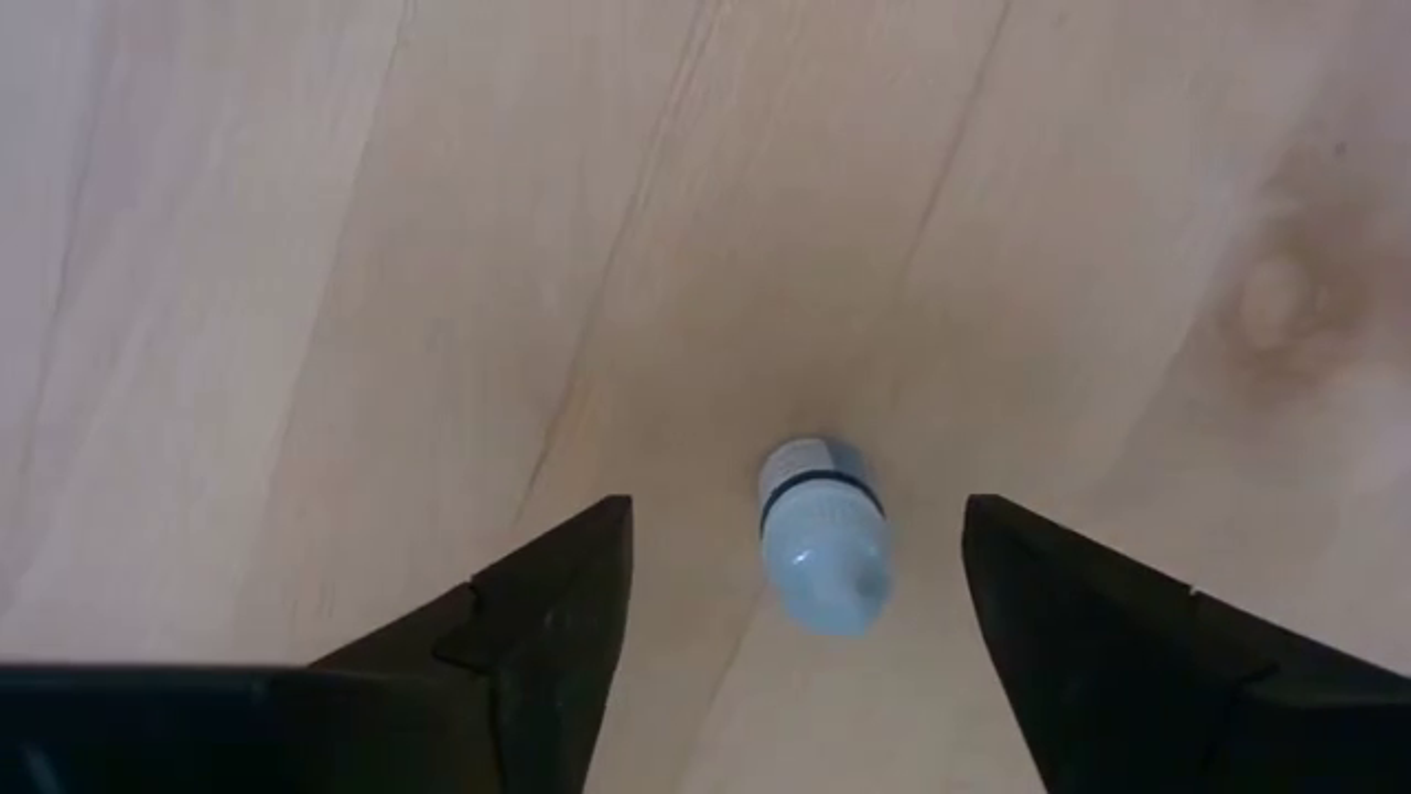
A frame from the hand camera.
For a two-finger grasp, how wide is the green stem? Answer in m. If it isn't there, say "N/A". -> N/A
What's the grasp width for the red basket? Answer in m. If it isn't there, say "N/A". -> N/A
